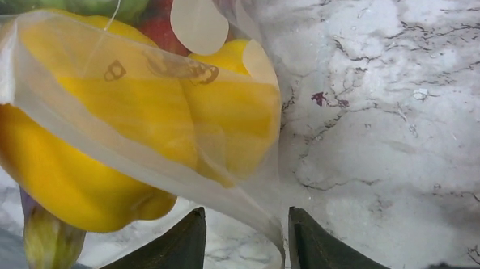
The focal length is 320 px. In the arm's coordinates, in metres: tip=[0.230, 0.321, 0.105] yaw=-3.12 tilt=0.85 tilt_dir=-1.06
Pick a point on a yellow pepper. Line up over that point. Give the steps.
Yellow pepper: pixel (101, 68)
Going straight down, the gripper lands at: (313, 186)
Gap right in the image ≈ -0.012 m
Gap up in the image ≈ 0.059 m
Image right, in the arm's axes = (cos(yaw), sin(yaw)) = (cos(-3.12), sin(-3.12)) = (-1.000, -0.022)
Image up, in the arm's axes = (-sin(yaw), cos(yaw)) = (0.022, -1.000)
Move = gap right * image right + gap up * image up = -0.012 * (-1.000, -0.022) + 0.059 * (0.022, -1.000) = (0.013, -0.059) m
New position = tip + move = (0.230, 0.321) + (0.013, -0.059) = (0.243, 0.262) m
Length of the move = sqrt(0.013^2 + (-0.059)^2) = 0.060 m
Lined up already (within 0.02 m)? 0.060 >= 0.02, so no
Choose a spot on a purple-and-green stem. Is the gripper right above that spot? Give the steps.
Purple-and-green stem: pixel (53, 242)
Going straight down, the gripper lands at: (313, 186)
Gap right in the image ≈ -0.070 m
Gap up in the image ≈ -0.007 m
Image right, in the arm's axes = (cos(yaw), sin(yaw)) = (cos(-3.12), sin(-3.12)) = (-1.000, -0.022)
Image up, in the arm's axes = (-sin(yaw), cos(yaw)) = (0.022, -1.000)
Move = gap right * image right + gap up * image up = -0.070 * (-1.000, -0.022) + (-0.007) * (0.022, -1.000) = (0.070, 0.009) m
New position = tip + move = (0.230, 0.321) + (0.070, 0.009) = (0.300, 0.330) m
Length of the move = sqrt(0.070^2 + 0.009^2) = 0.071 m
Lined up (within 0.02 m)? 0.071 >= 0.02, so no
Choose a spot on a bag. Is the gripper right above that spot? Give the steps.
Bag: pixel (142, 80)
Going straight down, the gripper lands at: (313, 186)
Gap right in the image ≈ -0.010 m
Gap up in the image ≈ 0.057 m
Image right, in the arm's axes = (cos(yaw), sin(yaw)) = (cos(-3.12), sin(-3.12)) = (-1.000, -0.022)
Image up, in the arm's axes = (-sin(yaw), cos(yaw)) = (0.022, -1.000)
Move = gap right * image right + gap up * image up = -0.010 * (-1.000, -0.022) + 0.057 * (0.022, -1.000) = (0.011, -0.057) m
New position = tip + move = (0.230, 0.321) + (0.011, -0.057) = (0.241, 0.264) m
Length of the move = sqrt(0.011^2 + (-0.057)^2) = 0.058 m
Lined up (within 0.02 m)? 0.058 >= 0.02, so no
